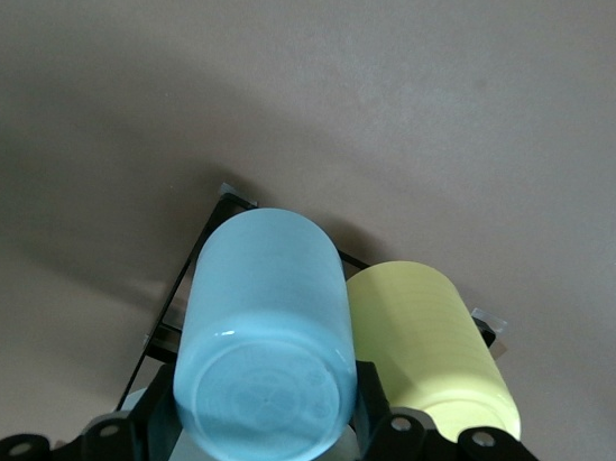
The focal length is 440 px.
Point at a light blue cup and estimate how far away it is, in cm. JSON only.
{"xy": [264, 381], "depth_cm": 13.1}
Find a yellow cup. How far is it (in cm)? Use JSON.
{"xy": [413, 325], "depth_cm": 19.4}
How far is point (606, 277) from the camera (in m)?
0.331
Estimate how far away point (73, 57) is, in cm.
26.2
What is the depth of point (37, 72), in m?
0.263
